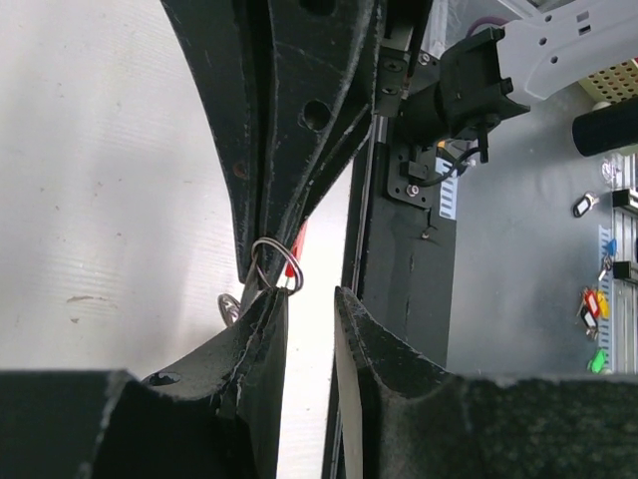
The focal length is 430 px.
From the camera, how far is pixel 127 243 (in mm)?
344

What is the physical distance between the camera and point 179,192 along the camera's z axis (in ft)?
1.214

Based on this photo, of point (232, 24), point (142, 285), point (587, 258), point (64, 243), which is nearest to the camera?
point (232, 24)

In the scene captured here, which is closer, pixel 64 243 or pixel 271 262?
pixel 271 262

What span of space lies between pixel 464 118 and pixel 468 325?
0.249 metres

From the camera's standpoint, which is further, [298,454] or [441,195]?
[441,195]

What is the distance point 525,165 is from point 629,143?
0.178 metres

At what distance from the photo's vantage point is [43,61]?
32.9 centimetres

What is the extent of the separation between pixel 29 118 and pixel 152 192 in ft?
0.332

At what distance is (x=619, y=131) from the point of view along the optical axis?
0.645 meters

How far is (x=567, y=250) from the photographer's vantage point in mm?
653

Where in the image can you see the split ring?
(278, 263)

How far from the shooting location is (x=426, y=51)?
540 millimetres

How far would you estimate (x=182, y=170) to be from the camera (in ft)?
1.226

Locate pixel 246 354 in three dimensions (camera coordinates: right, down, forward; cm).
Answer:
(-1.4, 2.3, 8.6)

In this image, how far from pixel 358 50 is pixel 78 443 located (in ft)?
0.309

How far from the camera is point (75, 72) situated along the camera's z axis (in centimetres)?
33.9

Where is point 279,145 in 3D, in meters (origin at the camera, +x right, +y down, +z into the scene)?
(-0.011, -0.027, 0.124)
